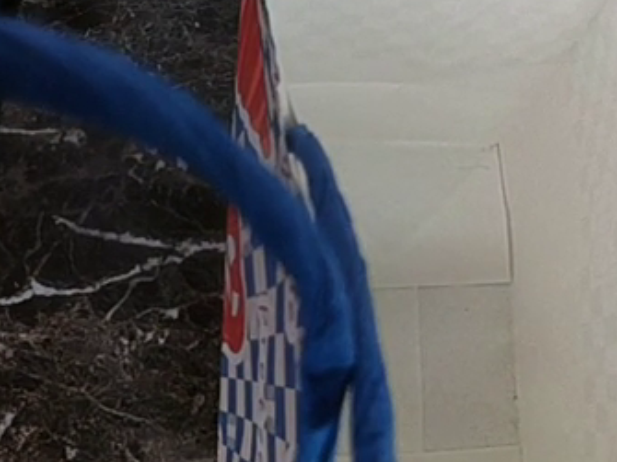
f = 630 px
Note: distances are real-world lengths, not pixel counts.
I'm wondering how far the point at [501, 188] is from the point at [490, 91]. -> 8.0 cm
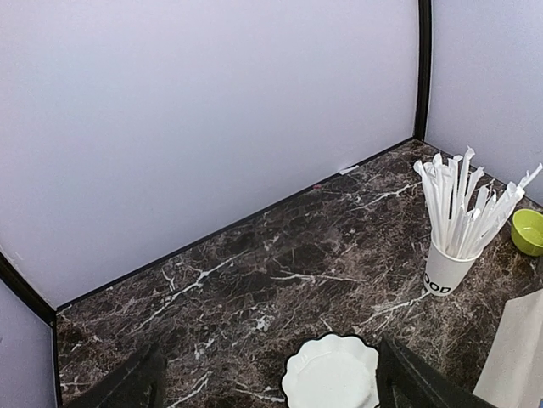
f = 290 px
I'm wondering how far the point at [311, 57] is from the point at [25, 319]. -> 83.1 cm
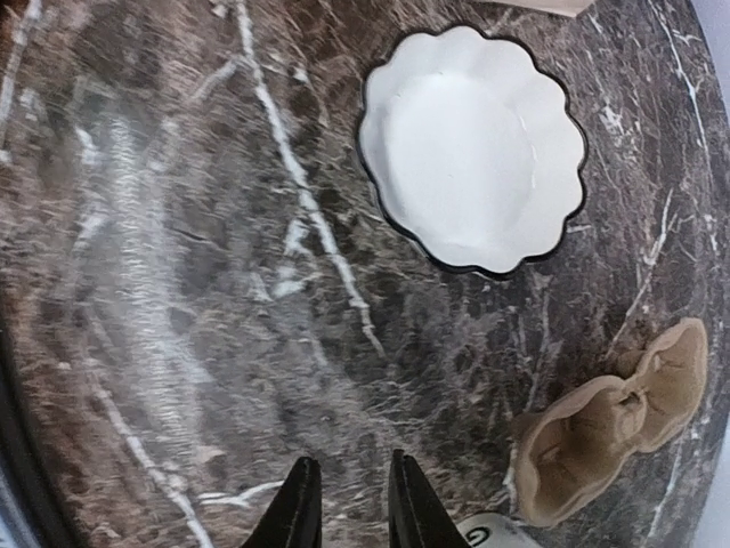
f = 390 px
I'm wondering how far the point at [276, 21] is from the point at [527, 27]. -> 18.2 cm
